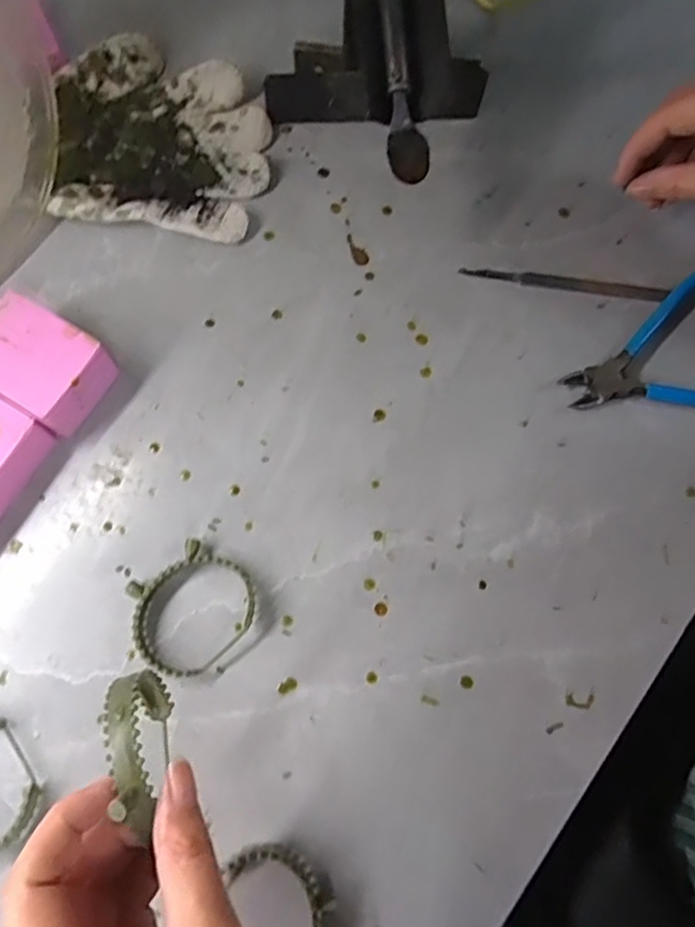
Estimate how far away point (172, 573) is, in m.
0.35
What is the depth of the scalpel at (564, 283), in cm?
41.7
